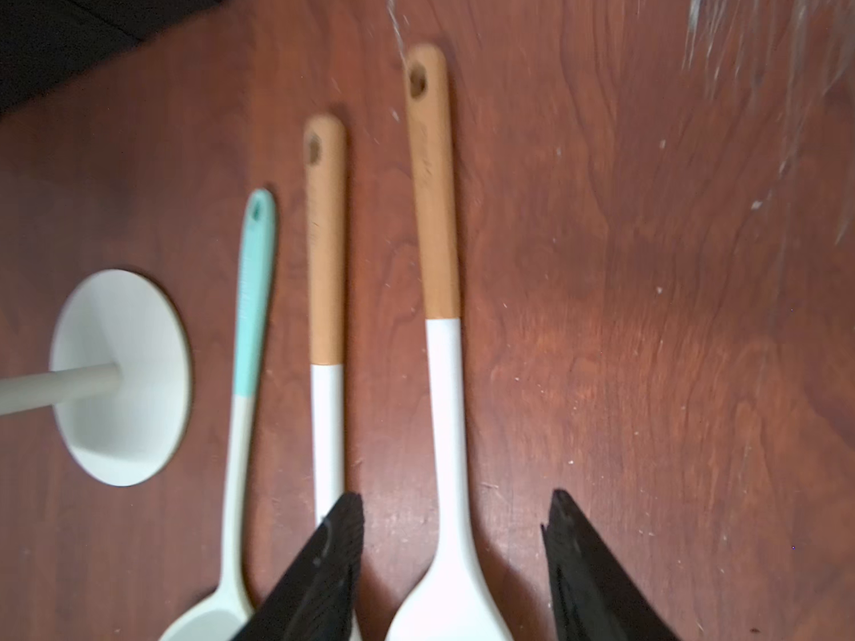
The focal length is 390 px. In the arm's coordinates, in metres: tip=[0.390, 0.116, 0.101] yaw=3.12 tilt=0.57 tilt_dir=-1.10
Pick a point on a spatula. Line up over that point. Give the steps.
Spatula: at (446, 613)
Going straight down, the gripper lands at: (514, 418)
Error right in the image ≈ -0.031 m
Error up in the image ≈ -0.087 m
Image right, in the arm's axes = (cos(yaw), sin(yaw)) = (cos(3.12), sin(3.12)) = (-1.000, 0.022)
Image up, in the arm's axes = (-sin(yaw), cos(yaw)) = (-0.022, -1.000)
Move = error right × image right + error up × image up = -0.031 × (-1.000, 0.022) + (-0.087) × (-0.022, -1.000) = (0.033, 0.086) m
Target = tip + move = (0.390, 0.116) + (0.033, 0.086) = (0.423, 0.202) m
Length of the move = √(0.033² + 0.086²) = 0.092 m
Lined up already (within 0.02 m)? 0.092 ≥ 0.02, so no
